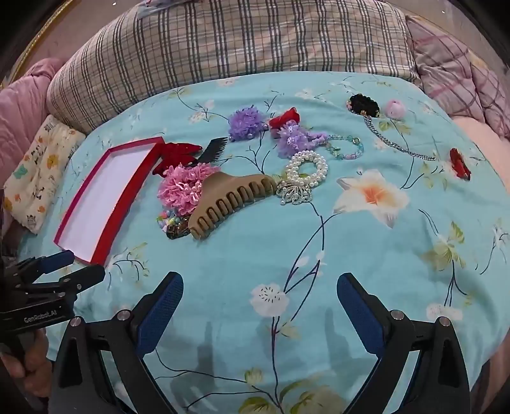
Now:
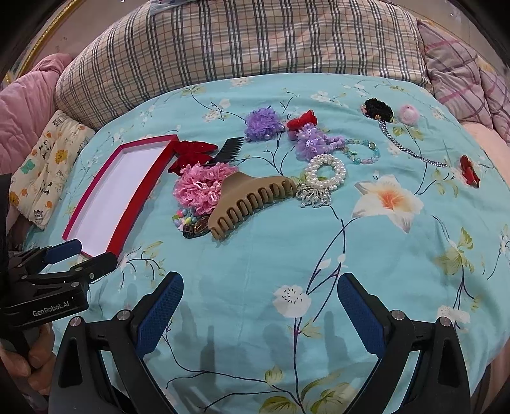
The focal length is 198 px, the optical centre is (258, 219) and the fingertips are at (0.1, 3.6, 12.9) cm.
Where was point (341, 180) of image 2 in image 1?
[323, 177]
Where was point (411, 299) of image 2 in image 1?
[399, 297]
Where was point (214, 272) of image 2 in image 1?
[195, 271]
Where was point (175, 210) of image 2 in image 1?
[159, 211]
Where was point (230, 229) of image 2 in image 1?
[210, 228]
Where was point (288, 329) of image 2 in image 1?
[266, 329]
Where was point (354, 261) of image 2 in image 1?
[335, 258]
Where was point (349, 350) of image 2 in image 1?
[329, 350]
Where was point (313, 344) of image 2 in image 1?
[291, 344]
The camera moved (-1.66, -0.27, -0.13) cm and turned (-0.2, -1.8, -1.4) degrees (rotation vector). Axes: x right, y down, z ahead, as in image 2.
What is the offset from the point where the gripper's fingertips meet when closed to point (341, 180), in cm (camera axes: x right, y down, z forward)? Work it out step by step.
Match in image 1: (323, 177)
Lens distortion: too large to triangulate
Estimated depth ≈ 23.3 cm
Right of the camera ≈ 10.6 cm
Down from the camera ≈ -4.9 cm
Offset = (right, down, depth) - fingertips = (10.6, -4.9, 23.3) - (0.1, 3.6, 12.9) = (10.5, -8.5, 10.4) cm
Is that point where the fingertips would close? no
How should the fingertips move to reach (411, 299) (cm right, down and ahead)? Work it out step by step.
Match in image 1: (399, 297)
Lens distortion: too large to triangulate
Estimated depth ≈ 13.2 cm
Right of the camera ≈ 14.3 cm
Down from the camera ≈ 7.5 cm
Offset = (right, down, depth) - fingertips = (14.3, 7.5, 13.2) - (0.1, 3.6, 12.9) = (14.2, 3.9, 0.3) cm
Is that point where the fingertips would close? no
